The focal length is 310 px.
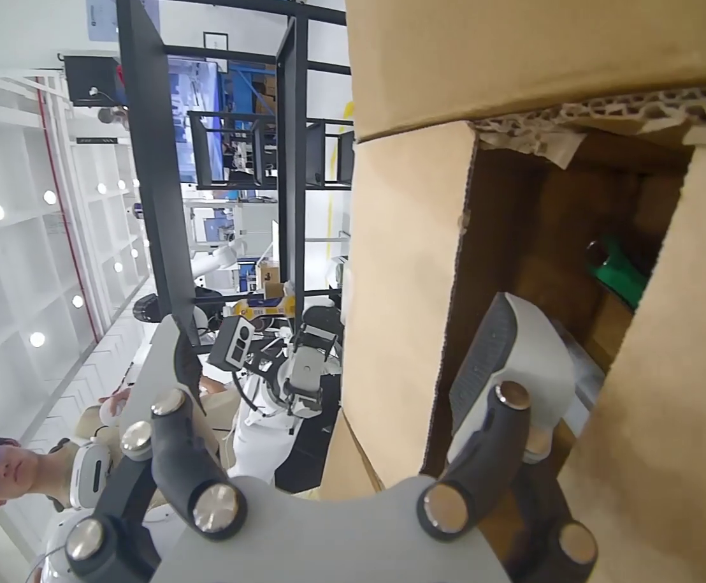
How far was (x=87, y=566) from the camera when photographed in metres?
0.059

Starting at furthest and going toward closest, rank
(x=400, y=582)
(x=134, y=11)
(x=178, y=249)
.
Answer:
(x=178, y=249), (x=134, y=11), (x=400, y=582)

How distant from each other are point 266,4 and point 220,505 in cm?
76.0

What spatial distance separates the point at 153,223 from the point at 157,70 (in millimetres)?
370

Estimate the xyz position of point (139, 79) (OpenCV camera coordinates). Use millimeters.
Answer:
(-423, -416, 564)

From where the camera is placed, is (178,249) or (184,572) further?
(178,249)

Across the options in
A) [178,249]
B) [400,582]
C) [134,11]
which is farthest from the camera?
[178,249]

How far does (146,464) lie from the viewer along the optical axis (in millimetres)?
77

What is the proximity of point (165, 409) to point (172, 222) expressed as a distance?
32.54 inches

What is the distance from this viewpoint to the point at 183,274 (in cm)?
86.8

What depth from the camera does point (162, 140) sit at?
2.329 feet

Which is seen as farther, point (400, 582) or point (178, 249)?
point (178, 249)

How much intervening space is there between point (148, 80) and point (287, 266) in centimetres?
61.7

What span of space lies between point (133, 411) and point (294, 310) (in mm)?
743

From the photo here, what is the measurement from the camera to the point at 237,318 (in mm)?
395

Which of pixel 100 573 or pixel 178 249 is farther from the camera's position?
pixel 178 249

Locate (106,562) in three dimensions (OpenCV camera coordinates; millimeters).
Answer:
(-51, 56, 60)

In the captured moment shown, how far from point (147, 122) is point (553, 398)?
80.8 centimetres

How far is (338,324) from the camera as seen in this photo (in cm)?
38.4

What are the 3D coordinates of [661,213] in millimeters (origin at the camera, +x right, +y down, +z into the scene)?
(186, -46, 175)

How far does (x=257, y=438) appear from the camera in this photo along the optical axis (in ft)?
1.705

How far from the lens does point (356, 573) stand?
5.6 cm

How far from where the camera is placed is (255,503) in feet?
0.213
